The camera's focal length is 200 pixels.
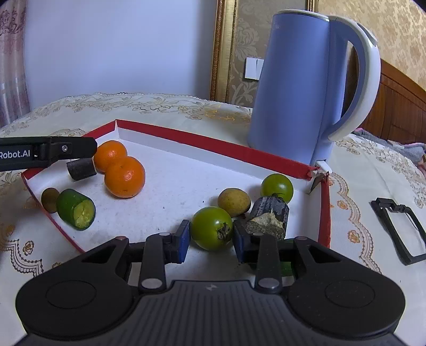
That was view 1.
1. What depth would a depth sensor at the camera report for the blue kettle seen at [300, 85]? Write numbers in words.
twenty-two centimetres
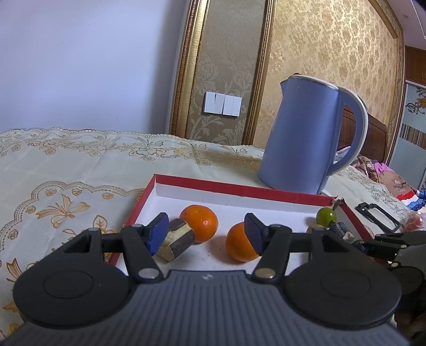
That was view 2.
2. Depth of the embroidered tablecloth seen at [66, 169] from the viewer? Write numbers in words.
thirty centimetres
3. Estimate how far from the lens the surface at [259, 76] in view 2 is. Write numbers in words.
eighty-three centimetres
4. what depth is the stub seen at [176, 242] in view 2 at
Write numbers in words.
seventeen centimetres
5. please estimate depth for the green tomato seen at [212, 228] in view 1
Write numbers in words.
thirteen centimetres
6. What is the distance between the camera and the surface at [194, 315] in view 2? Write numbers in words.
four centimetres
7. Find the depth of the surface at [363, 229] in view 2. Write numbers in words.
twenty-two centimetres
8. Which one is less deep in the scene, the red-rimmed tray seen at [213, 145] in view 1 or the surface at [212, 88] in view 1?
the red-rimmed tray seen at [213, 145] in view 1
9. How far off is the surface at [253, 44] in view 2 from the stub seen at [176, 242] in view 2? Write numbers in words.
ninety-one centimetres
